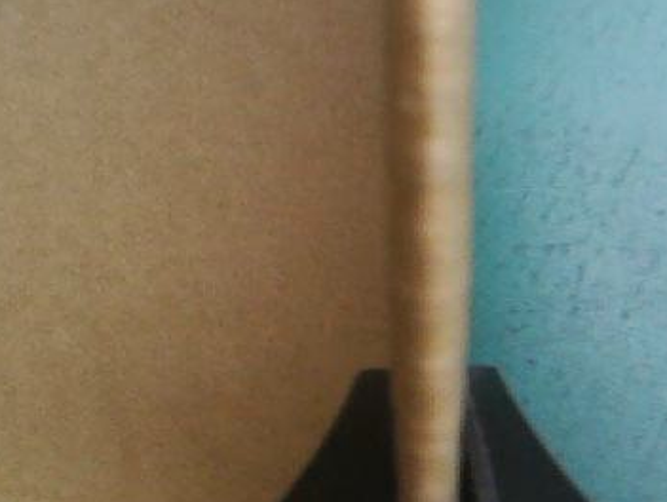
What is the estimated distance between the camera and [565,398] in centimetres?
29.2

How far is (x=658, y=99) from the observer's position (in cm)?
29.3

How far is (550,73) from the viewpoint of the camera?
0.298 metres

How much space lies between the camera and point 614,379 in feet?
0.949

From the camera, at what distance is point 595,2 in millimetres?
296

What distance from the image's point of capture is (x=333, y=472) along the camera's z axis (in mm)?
94

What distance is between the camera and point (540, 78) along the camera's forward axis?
0.979 feet
